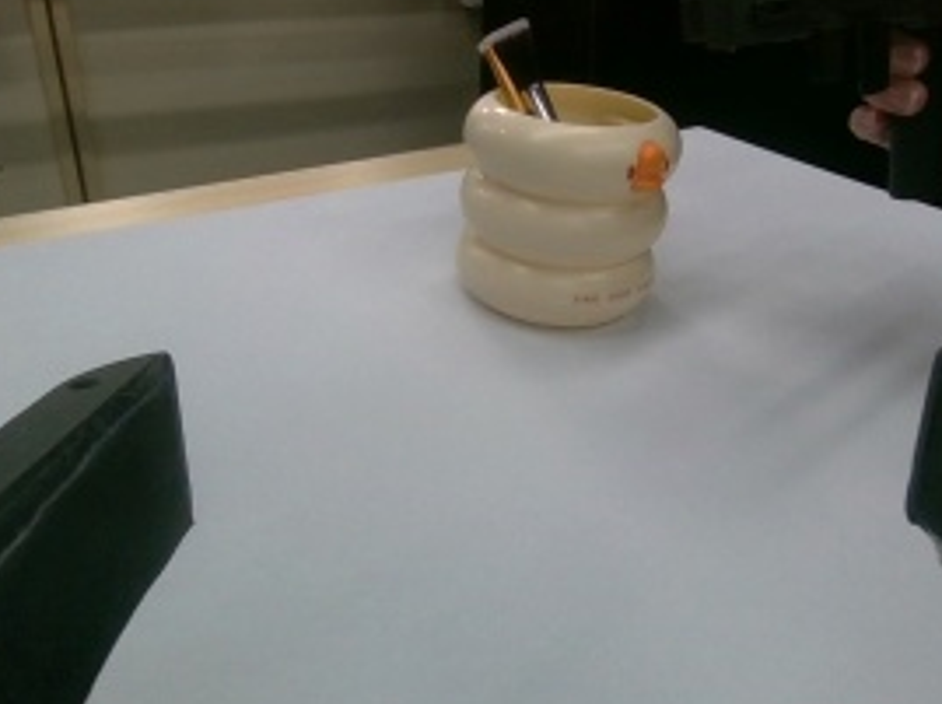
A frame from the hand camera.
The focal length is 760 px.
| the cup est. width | 9.4 cm |
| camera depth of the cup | 32.5 cm |
